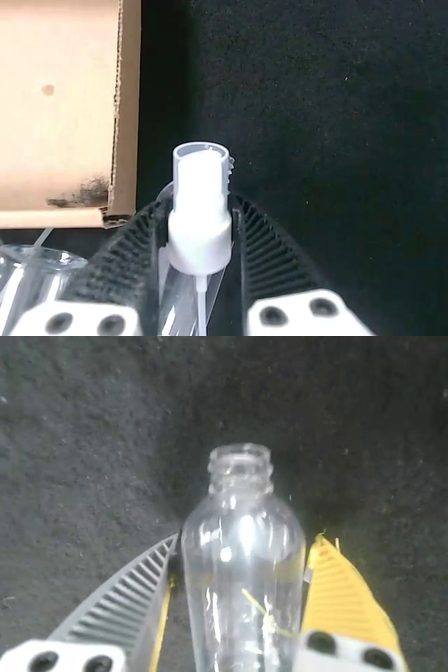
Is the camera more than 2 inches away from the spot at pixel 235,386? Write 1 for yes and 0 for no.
1
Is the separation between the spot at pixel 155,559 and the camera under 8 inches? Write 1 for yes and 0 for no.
1
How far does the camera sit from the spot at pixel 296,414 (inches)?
4.3 inches
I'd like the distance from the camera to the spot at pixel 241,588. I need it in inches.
4.0 inches
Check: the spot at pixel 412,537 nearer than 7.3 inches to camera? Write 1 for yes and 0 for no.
1
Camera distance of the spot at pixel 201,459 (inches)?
4.7 inches
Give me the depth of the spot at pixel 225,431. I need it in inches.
4.5 inches
